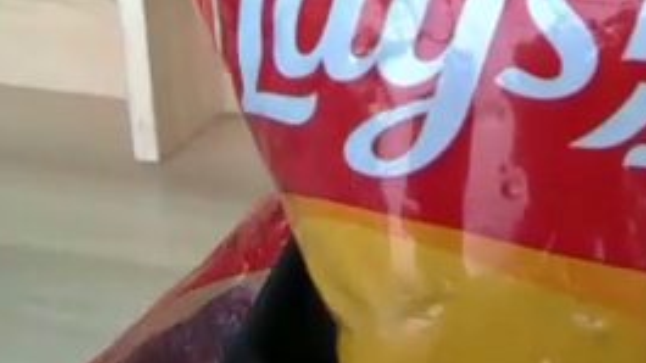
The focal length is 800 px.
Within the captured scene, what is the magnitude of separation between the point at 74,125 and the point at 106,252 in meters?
0.196

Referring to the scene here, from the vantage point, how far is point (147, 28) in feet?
1.813

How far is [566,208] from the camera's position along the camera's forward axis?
0.198ft

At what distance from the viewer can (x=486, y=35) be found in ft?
0.194

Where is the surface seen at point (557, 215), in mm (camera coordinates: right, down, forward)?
(18, 3, 61)

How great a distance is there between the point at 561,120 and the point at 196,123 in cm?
57.9

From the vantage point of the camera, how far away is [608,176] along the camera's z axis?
0.194ft

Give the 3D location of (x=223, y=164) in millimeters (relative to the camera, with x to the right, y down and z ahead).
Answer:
(-67, -12, 582)

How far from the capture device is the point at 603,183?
0.059 metres

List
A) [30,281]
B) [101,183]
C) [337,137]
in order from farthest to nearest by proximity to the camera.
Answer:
[101,183], [30,281], [337,137]

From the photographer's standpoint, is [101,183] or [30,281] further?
[101,183]

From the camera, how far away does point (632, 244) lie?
60 millimetres

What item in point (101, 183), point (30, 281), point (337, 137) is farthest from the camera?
point (101, 183)

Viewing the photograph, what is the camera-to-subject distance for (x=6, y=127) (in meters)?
0.654

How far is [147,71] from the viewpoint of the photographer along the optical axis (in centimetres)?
56.5

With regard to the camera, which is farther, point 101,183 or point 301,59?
point 101,183

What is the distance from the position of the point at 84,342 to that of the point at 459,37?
0.380 m

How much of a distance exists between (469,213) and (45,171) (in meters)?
0.553

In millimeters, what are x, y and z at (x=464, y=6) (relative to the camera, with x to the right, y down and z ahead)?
(11, -13, 59)

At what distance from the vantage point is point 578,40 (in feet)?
0.188

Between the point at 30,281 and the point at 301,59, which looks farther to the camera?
the point at 30,281
